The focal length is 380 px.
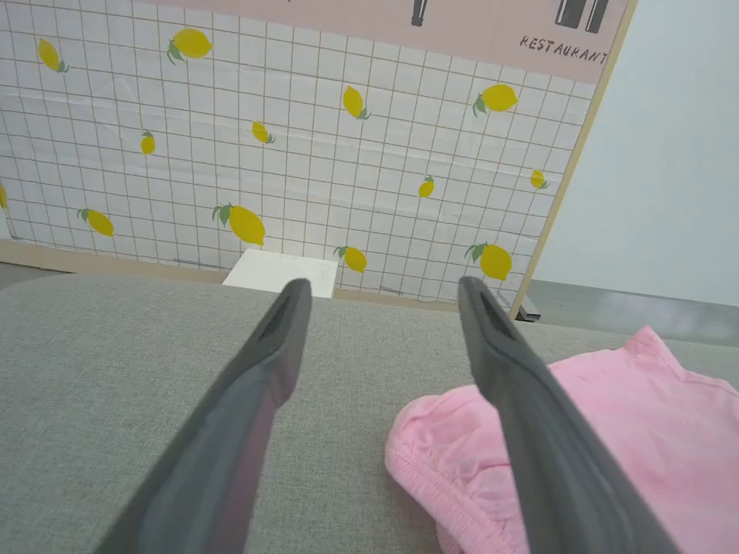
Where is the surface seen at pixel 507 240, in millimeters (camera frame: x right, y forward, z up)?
(317, 870, 86)

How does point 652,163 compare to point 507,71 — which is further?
point 652,163

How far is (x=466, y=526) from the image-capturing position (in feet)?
0.61

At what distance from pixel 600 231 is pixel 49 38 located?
133.3 centimetres

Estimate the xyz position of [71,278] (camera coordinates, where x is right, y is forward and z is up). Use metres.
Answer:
(-0.309, 0.384, -0.002)

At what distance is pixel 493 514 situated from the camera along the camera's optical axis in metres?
0.18

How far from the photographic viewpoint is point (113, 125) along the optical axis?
747mm

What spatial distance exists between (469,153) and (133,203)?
746mm

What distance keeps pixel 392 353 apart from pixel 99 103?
2.620ft

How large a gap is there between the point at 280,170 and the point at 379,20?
13.47 inches

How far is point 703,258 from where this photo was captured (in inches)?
42.42

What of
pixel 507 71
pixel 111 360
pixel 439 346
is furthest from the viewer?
pixel 507 71

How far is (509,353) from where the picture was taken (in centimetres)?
9.4

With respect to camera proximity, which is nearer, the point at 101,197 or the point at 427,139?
the point at 427,139

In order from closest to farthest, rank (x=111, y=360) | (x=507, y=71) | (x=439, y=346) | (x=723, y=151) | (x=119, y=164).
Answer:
(x=111, y=360) < (x=439, y=346) < (x=507, y=71) < (x=119, y=164) < (x=723, y=151)

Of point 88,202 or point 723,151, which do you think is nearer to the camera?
point 88,202

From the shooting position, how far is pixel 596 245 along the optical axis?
1.06 metres

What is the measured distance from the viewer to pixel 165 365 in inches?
11.22

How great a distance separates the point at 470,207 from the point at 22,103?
0.95 metres

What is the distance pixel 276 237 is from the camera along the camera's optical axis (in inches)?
34.52

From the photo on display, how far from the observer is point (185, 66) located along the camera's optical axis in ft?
2.27

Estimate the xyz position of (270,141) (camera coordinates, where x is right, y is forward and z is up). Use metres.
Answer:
(-0.204, 0.765, 0.278)

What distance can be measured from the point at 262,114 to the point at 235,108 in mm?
55
